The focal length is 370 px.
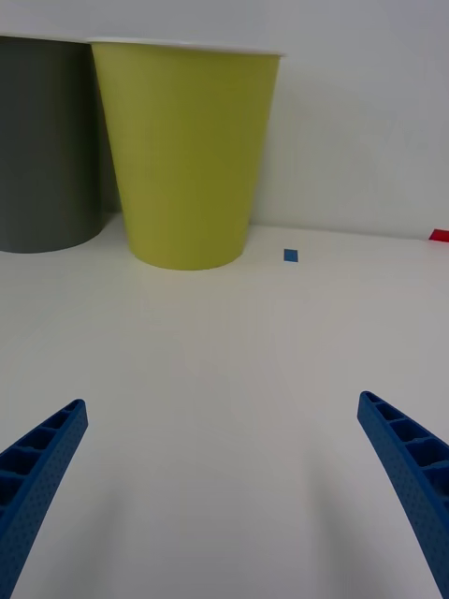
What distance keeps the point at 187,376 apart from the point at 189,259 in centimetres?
18.1

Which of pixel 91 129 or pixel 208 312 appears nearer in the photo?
pixel 208 312

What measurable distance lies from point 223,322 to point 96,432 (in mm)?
158

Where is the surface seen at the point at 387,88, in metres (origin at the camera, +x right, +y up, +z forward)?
(0.216, 0.276, 0.470)

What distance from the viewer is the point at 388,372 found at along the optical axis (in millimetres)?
312

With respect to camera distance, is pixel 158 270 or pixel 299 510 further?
pixel 158 270

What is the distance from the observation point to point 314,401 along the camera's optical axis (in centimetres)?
28.0

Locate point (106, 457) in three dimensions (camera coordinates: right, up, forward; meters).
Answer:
(-0.072, -0.098, 0.231)

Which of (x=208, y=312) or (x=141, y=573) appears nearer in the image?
(x=141, y=573)

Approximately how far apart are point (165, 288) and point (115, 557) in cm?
26.7

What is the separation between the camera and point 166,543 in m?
0.190

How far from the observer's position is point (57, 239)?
0.466 metres

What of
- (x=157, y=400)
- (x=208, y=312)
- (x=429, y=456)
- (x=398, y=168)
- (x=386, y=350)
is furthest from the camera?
(x=398, y=168)

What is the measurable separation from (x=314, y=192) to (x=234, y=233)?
0.602 ft

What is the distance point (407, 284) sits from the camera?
1.462 ft

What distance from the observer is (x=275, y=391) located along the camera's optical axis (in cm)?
28.7

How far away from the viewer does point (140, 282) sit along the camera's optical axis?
417mm

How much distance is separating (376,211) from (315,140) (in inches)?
5.74

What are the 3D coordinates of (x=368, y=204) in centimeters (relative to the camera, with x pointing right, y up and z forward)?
(22.4, 14.9, 55.8)

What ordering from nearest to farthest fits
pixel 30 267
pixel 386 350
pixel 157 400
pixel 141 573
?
1. pixel 141 573
2. pixel 157 400
3. pixel 386 350
4. pixel 30 267

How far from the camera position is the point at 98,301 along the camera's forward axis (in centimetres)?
37.8

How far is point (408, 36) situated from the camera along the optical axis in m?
0.439

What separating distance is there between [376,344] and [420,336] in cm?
5.3
